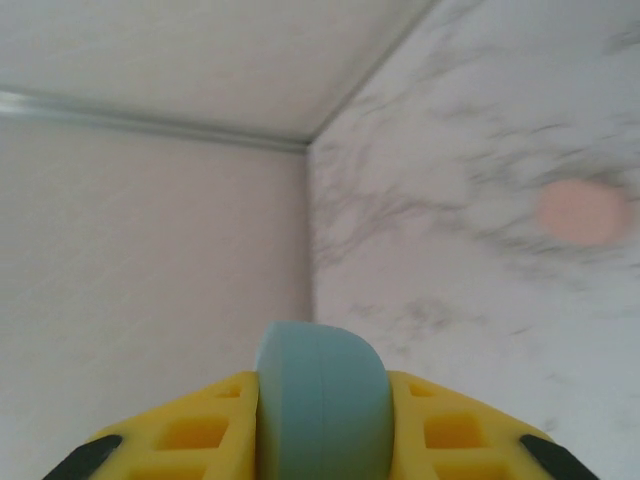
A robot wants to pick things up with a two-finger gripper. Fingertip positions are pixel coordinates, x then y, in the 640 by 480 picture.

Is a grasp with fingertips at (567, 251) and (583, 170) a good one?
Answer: Yes

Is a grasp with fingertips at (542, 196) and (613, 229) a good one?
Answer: No

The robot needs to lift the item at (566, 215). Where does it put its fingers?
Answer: [[569, 255], [596, 166]]

